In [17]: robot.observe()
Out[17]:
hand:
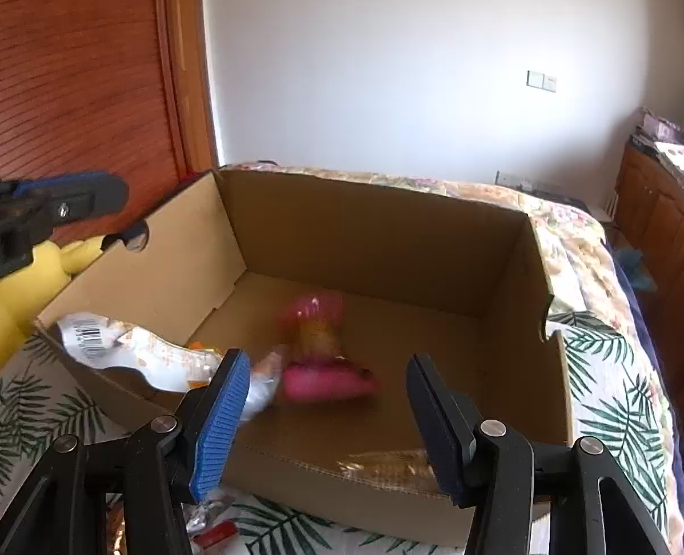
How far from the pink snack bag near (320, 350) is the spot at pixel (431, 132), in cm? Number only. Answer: 176.8
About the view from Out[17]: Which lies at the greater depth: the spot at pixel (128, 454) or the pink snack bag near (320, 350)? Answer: pink snack bag near (320, 350)
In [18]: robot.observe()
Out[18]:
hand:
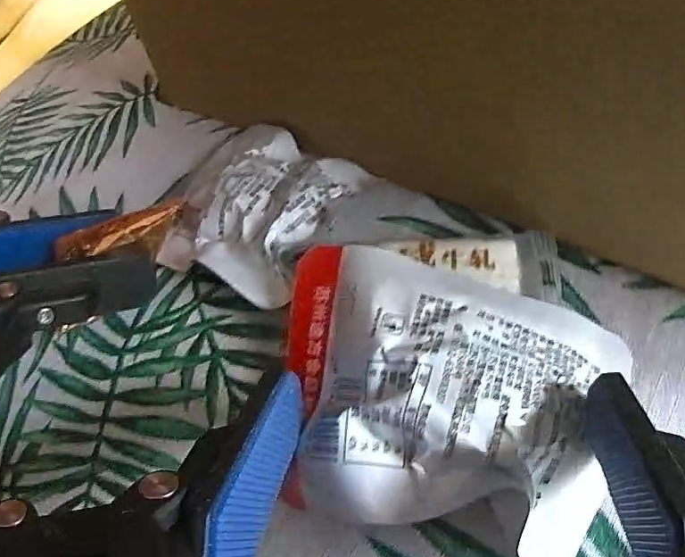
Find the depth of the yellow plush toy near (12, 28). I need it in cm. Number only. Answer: 56.6
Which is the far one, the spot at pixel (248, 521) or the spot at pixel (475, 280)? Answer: spot at pixel (475, 280)
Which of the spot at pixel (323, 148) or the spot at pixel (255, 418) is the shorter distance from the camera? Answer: spot at pixel (255, 418)
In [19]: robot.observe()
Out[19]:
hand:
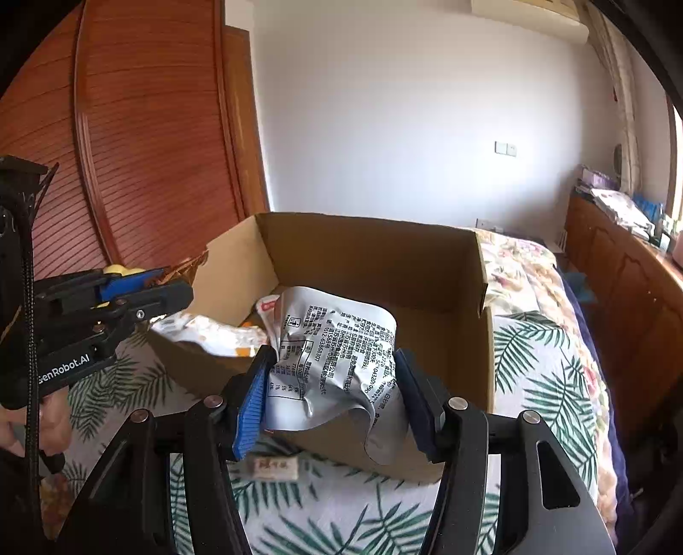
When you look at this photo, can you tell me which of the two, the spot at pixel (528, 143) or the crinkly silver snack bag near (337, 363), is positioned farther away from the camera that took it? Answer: spot at pixel (528, 143)
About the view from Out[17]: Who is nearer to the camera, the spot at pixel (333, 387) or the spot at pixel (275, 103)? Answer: spot at pixel (333, 387)
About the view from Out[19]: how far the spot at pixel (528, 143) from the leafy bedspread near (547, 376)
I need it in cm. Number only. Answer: 181.9
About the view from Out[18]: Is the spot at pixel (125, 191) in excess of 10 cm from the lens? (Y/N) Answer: Y.
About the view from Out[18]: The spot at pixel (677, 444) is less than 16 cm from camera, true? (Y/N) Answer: Y.
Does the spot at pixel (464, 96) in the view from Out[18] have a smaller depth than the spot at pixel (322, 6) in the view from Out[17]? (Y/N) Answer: Y.
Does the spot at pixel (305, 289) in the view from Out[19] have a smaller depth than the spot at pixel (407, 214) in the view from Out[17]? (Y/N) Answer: Y.
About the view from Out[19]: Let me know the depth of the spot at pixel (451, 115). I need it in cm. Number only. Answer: 137.1
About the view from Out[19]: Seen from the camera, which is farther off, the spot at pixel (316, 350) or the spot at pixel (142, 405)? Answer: spot at pixel (142, 405)
